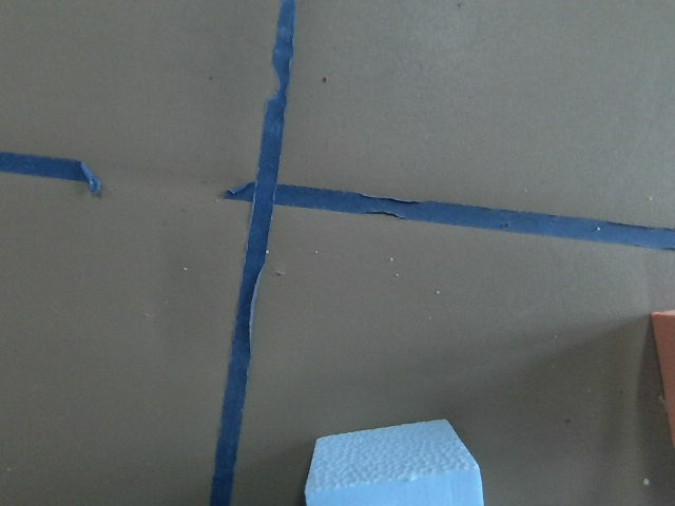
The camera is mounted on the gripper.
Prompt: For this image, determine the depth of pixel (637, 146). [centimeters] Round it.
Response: 22 cm

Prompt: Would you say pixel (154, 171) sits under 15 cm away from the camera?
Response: No

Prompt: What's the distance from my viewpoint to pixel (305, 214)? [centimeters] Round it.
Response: 23 cm

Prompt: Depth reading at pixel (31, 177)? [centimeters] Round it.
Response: 23 cm

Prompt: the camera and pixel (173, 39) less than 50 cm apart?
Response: Yes

